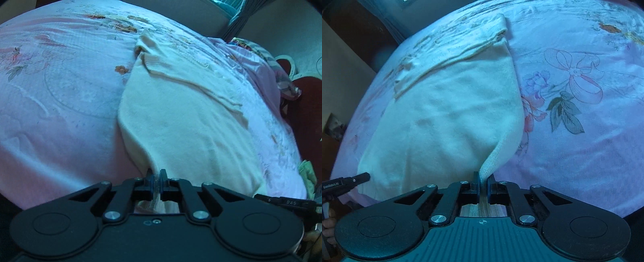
Q1. Say whether the cream knitted garment at (181, 125) is located less than 5in from the camera that shot this. Answer in JSON.
A1. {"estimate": false}

Q2. What's the distance to the surface at (142, 67) from the camera position? Give it in inches. Answer in JSON.
A2. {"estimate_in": 12.1}

Q3. Which one is less deep in the scene, the surface at (212, 13) or the pink flowered bedspread at (60, 100)? Answer in JSON.
A3. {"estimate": "pink flowered bedspread at (60, 100)"}

Q4. The surface at (175, 14): how much farther than the surface at (267, 109)? Give it in inches. Answer in JSON.
A4. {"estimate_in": 27.1}

Q5. distance camera the surface at (47, 135)
Give it in inches. Answer in JSON.
A5. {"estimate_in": 5.7}

